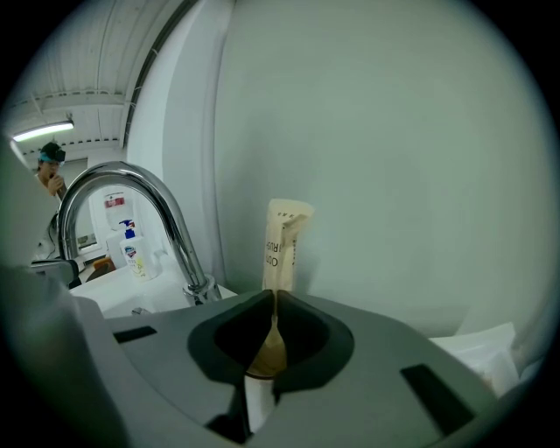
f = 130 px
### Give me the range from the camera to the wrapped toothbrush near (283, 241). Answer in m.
0.114

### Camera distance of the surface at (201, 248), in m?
0.401

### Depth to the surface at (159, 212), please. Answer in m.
0.107

